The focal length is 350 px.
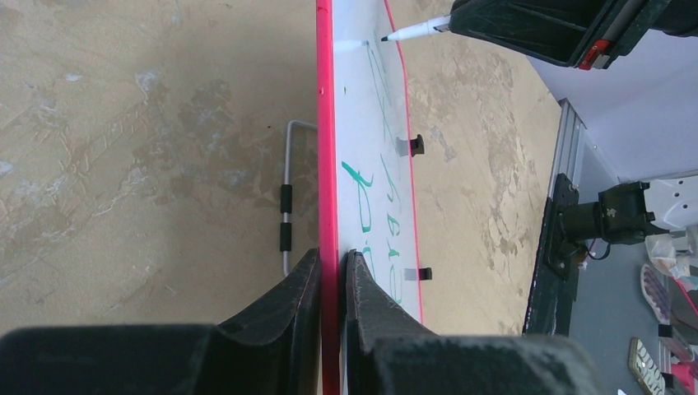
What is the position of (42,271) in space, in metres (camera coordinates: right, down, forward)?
(-0.198, 0.045, 0.222)

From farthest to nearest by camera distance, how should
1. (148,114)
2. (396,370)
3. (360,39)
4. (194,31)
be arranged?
(194,31)
(148,114)
(360,39)
(396,370)

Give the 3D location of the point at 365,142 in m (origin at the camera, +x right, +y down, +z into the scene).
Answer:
(0.006, -0.032, 0.195)

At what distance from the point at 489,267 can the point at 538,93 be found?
41.1 centimetres

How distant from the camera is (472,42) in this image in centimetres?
58.8

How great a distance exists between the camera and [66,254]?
0.230 m

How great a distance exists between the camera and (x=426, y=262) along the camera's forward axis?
1.407 ft

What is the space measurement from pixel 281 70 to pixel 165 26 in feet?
0.349

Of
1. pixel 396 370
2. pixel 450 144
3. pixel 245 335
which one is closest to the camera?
pixel 396 370

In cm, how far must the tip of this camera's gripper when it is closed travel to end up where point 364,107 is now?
9.3

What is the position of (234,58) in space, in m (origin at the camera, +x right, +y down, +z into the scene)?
(-0.111, -0.132, 0.326)

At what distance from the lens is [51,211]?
0.229 m

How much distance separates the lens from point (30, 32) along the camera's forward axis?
0.240 meters

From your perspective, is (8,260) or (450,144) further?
(450,144)

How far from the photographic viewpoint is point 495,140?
57.3 centimetres

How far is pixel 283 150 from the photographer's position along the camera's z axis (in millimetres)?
340

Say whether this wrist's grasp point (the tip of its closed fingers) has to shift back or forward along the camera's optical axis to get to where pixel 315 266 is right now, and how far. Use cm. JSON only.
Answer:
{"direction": "back", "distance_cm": 2.8}

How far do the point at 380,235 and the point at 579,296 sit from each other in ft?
1.953

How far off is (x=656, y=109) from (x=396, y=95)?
2.277 ft

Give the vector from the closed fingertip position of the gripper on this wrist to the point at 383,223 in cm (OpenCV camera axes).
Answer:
(2.6, -1.0, 7.4)

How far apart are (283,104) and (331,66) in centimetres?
21.6

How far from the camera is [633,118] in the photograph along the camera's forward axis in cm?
74.0

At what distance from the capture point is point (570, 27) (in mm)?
209

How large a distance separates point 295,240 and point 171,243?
4.07 inches

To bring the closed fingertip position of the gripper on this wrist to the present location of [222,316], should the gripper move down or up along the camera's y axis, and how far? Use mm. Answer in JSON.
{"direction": "down", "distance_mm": 68}

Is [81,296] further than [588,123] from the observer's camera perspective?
No

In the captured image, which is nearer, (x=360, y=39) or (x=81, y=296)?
(x=360, y=39)
